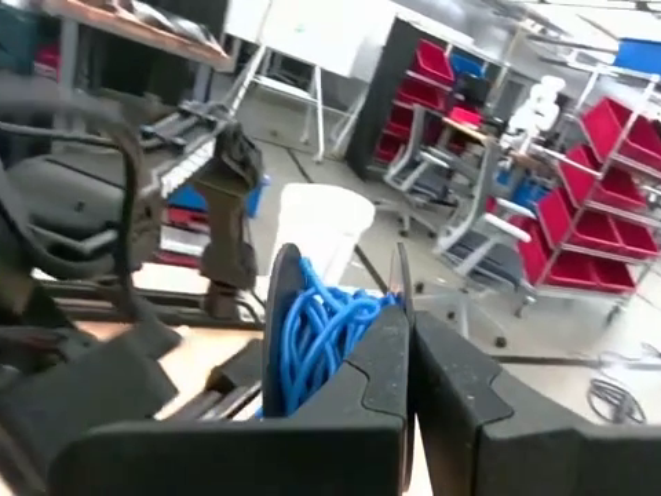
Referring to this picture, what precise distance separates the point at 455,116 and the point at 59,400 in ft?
14.41

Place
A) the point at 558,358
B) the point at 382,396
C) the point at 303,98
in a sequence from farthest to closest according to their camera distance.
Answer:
the point at 303,98 → the point at 558,358 → the point at 382,396

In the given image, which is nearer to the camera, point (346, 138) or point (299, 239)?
point (299, 239)

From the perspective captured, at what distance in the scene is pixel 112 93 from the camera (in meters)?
3.14

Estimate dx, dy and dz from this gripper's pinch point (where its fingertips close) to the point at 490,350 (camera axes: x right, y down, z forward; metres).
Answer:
(0.919, 0.580, 2.421)

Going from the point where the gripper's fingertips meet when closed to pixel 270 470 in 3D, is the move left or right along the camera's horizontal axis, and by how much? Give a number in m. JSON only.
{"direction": "left", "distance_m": 0.024}

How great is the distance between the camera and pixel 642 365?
3.01 metres

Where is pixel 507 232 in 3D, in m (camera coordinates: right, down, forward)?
(0.888, -0.079, 2.168)

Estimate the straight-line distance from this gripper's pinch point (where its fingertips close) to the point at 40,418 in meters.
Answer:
0.17

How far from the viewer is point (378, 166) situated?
473.7 centimetres

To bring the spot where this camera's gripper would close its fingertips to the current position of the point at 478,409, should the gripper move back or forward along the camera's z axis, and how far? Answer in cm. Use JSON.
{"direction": "back", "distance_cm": 4.8}

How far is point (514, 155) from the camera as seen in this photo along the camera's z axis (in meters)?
3.31

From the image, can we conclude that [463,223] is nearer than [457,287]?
Yes

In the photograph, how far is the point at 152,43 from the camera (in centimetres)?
209.8

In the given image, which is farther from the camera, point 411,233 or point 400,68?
point 400,68

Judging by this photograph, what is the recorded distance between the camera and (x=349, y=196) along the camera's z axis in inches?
83.97

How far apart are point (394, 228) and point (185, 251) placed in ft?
6.91

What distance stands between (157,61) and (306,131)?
257.7 centimetres

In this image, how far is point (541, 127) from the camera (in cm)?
323.4

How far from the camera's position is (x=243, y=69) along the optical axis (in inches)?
191.93

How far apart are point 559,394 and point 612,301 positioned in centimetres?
186.6

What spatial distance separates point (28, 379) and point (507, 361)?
8.655ft

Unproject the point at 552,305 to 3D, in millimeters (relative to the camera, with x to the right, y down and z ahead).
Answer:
(1813, 466, 3483)

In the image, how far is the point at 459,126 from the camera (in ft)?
13.11

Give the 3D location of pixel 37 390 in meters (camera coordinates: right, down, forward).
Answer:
(-0.123, 0.060, 0.197)

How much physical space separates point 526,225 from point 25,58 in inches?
116.80

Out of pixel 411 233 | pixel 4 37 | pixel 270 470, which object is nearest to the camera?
pixel 270 470
